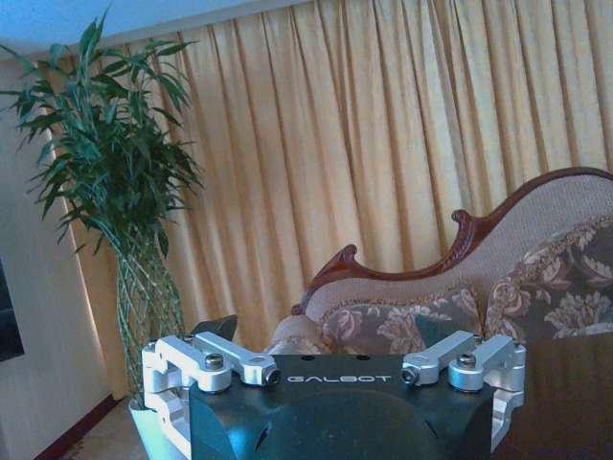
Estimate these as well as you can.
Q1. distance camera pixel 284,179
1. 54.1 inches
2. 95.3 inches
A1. 2. 95.3 inches

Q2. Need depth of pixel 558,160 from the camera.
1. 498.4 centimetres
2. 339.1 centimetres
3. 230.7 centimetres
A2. 3. 230.7 centimetres

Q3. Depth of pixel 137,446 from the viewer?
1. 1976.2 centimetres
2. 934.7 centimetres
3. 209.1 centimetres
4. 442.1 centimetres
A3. 3. 209.1 centimetres

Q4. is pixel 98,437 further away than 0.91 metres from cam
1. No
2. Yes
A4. 2. Yes

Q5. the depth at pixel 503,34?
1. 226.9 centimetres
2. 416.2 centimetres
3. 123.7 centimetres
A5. 1. 226.9 centimetres

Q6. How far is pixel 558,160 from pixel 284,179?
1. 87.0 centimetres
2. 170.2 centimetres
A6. 2. 170.2 centimetres

